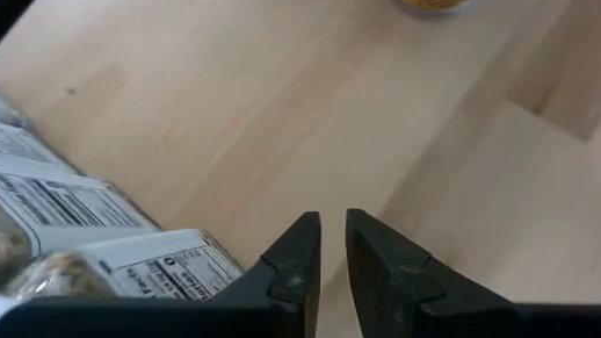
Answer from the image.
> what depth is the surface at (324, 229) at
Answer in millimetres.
roughly 152 millimetres
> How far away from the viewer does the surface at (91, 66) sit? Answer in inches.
roughly 6.8 inches
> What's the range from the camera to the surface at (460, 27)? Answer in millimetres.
roughly 158 millimetres
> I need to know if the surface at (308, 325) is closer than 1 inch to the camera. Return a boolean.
false
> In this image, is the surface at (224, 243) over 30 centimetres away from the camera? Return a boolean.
false
